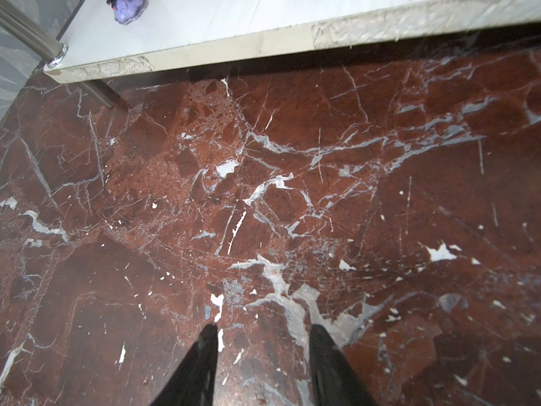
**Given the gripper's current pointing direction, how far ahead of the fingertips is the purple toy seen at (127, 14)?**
~7.6 in

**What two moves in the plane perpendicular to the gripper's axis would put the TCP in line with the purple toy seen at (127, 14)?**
left by 4.8 in, up by 5.5 in

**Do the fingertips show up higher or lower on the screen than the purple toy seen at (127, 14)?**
lower

